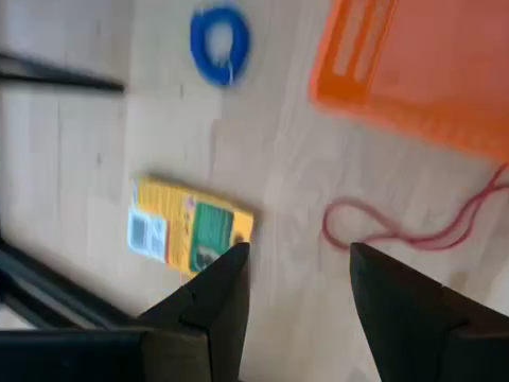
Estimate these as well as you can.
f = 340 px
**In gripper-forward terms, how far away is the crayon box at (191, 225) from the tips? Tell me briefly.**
The crayon box is 16 cm ahead.

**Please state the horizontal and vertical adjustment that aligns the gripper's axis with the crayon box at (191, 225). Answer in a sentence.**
The gripper should go 7 cm to the left and 7 cm down.

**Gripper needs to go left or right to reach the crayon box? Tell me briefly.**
Left for the crayon box.

